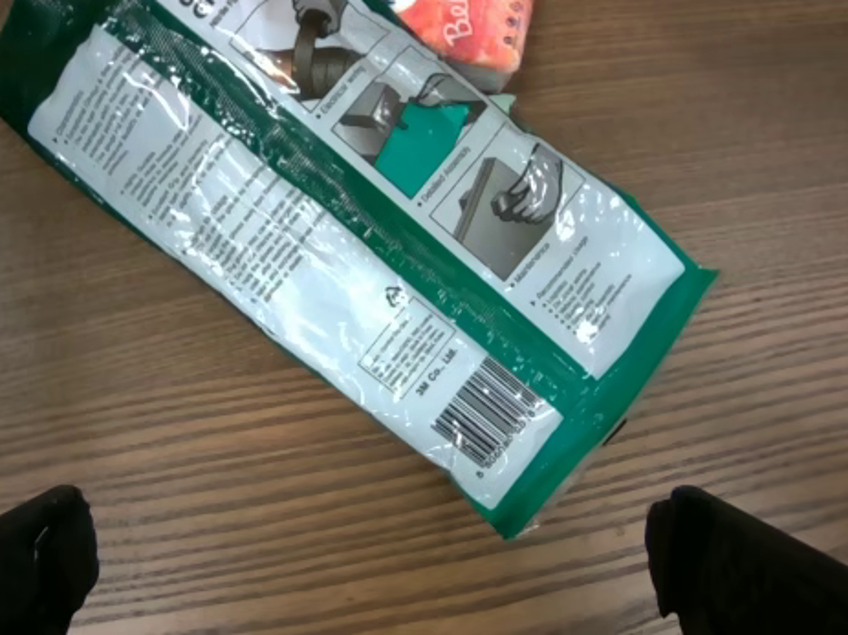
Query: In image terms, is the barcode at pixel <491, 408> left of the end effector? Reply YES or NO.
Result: NO
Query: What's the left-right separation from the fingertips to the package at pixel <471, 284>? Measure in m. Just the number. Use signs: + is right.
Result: 0.035
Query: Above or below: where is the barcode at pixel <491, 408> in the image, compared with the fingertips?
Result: above
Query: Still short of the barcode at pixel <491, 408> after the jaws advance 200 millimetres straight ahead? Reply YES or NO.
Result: NO
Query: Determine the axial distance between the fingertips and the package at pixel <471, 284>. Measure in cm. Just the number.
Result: 13.5
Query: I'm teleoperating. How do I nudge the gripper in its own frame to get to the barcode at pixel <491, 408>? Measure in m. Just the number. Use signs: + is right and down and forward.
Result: (0.043, 0.065, 0.120)
